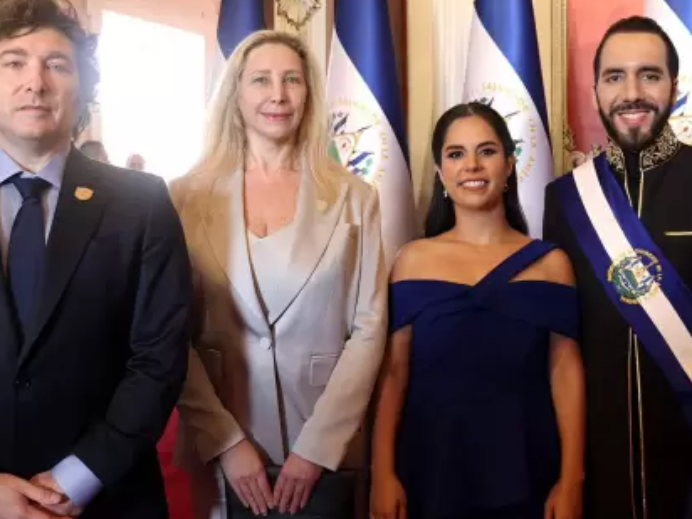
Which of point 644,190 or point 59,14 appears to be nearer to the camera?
point 59,14

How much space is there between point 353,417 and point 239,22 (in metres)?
2.10

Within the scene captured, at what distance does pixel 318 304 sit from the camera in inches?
58.7

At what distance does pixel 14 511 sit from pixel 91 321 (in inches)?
10.8

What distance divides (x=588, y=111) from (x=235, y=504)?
217cm

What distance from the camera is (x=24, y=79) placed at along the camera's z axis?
1225 millimetres

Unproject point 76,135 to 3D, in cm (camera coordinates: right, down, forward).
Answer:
(-44, -20, 139)

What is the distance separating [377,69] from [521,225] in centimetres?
132

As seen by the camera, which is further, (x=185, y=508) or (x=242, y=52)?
(x=185, y=508)

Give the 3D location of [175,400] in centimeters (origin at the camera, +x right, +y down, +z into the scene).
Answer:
(-26, 22, 131)

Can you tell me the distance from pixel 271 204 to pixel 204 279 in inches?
7.4

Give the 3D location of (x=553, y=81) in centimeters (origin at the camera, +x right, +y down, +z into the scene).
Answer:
(76, -65, 305)

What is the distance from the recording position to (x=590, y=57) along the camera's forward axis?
3068mm

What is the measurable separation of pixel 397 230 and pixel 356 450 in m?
1.28

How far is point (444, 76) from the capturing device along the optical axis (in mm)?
3334

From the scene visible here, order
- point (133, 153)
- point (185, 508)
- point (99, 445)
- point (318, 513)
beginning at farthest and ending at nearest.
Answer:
point (133, 153)
point (185, 508)
point (318, 513)
point (99, 445)

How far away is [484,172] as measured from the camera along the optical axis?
158 cm

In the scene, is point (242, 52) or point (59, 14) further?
point (242, 52)

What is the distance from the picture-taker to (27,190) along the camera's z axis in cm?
125

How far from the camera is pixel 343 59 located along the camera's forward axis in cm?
288

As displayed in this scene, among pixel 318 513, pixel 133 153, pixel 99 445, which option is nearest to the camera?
pixel 99 445

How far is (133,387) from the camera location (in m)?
1.25

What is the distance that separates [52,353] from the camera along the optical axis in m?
1.20
